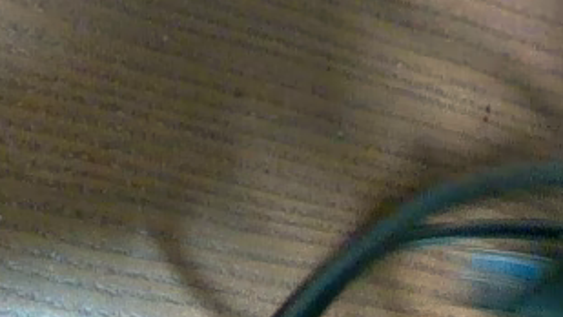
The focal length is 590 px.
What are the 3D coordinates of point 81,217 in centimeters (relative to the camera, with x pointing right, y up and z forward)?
(-4.2, -1.2, 11.9)

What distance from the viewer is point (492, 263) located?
6.23 inches

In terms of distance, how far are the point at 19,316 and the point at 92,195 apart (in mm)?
30

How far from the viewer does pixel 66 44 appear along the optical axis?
4.56 inches

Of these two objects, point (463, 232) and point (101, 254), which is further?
point (463, 232)

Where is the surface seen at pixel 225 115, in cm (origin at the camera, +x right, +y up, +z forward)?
(-1.3, 0.9, 12.9)

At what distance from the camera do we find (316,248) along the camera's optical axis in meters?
0.140

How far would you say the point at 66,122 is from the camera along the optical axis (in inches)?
4.60

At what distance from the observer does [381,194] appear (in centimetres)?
14.5

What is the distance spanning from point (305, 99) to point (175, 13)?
34 millimetres

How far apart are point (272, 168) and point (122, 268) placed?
40mm

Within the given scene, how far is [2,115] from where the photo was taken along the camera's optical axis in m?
0.112

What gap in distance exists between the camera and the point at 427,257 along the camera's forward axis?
0.495 feet

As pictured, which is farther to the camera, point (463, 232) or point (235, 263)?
point (463, 232)

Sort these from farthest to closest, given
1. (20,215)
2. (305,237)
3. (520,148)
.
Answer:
1. (520,148)
2. (305,237)
3. (20,215)

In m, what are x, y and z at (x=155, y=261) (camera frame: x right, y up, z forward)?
(-0.028, -0.022, 0.126)

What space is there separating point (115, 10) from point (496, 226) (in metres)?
0.106

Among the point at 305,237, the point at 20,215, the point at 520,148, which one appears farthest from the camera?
the point at 520,148

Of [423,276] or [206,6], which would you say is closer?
[206,6]

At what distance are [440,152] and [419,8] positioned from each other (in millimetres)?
34

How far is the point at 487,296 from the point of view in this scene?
0.159 m

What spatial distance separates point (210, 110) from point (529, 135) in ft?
0.271

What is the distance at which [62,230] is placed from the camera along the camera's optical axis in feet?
0.387
